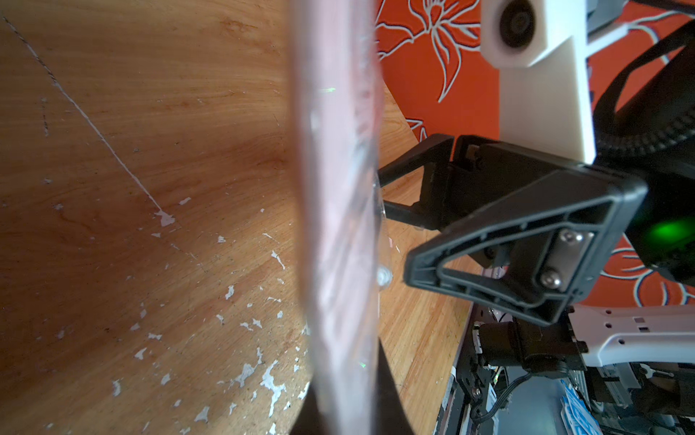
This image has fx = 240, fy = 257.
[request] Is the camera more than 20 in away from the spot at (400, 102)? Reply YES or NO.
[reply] YES.
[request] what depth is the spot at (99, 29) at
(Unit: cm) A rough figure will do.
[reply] Roughly 22 cm.
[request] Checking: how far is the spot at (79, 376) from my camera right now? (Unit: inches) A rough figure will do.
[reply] 6 in, roughly.
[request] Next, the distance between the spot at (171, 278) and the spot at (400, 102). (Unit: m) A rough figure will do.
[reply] They're about 0.67 m apart.
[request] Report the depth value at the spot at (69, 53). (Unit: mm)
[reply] Approximately 198 mm.
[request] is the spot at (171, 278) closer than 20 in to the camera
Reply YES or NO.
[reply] YES.
